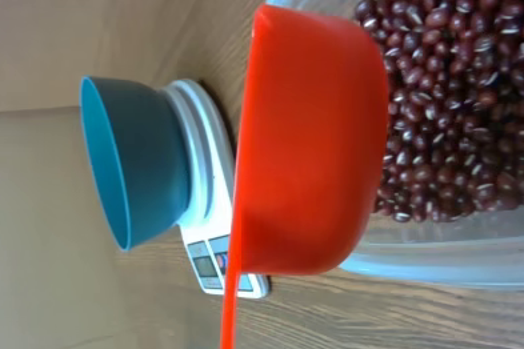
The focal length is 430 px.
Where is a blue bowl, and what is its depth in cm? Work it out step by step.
Location: (130, 125)
Edge pixels: (119, 80), (157, 234)
Apparent span = √((157 − 119)² + (234 − 80)²) = 159 px
Physical span ≈ 13.8 cm
Distance = focal length × physical span ÷ apparent span = 430 × 13.8 ÷ 159 = 37.3 cm
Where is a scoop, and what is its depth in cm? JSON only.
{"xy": [314, 108], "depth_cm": 9.5}
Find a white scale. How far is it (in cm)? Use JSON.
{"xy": [204, 223], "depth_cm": 42.8}
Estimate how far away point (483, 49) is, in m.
0.145
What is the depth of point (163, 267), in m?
0.726
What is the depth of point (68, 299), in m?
1.125
